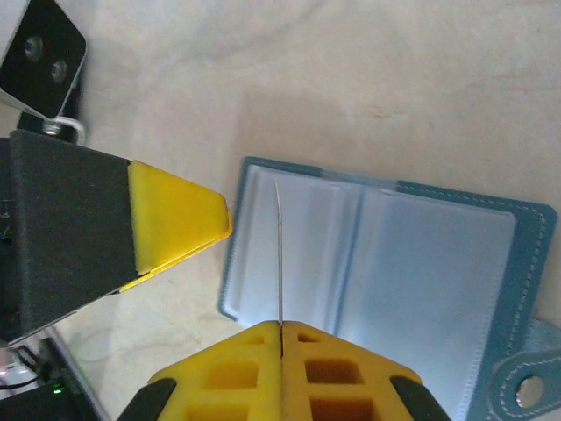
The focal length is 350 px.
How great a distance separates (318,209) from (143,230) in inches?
3.79

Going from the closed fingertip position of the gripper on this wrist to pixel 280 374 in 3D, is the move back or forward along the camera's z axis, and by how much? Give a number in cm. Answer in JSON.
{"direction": "back", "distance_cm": 2.9}

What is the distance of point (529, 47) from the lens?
128 mm

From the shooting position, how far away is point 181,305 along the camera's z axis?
0.268 m

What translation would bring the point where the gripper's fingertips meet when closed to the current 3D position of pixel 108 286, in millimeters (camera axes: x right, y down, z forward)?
(-50, -14, 6)

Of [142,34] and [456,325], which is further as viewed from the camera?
[142,34]

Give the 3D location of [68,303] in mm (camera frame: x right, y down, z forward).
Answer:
(-58, 26, 96)

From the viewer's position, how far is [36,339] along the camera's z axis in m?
0.463

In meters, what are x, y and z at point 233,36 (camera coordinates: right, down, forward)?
(-0.029, -0.120, 0.234)

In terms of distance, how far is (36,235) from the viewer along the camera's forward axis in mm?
95

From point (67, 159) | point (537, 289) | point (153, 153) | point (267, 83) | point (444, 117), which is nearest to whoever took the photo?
point (67, 159)

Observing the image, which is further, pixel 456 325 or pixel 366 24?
pixel 366 24

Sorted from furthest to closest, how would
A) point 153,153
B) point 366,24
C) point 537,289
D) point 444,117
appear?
1. point 153,153
2. point 366,24
3. point 444,117
4. point 537,289

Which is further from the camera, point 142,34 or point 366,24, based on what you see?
point 142,34

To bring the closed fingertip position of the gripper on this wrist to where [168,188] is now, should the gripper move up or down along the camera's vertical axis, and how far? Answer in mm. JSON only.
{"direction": "up", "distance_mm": 43}

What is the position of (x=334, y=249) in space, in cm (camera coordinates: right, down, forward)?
(2.9, 1.9, 17.0)

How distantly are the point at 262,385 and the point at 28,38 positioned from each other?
155mm

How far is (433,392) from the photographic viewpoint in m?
0.141

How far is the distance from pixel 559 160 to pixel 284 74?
0.467 feet

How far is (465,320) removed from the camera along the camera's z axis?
0.134 meters

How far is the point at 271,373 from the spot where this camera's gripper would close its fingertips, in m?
0.028

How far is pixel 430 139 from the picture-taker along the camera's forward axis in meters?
0.151

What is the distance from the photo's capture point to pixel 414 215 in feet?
0.483

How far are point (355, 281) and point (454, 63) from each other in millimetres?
105

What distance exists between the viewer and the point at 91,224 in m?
0.099

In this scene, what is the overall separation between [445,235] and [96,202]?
0.128 meters

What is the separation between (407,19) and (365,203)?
8.7 centimetres
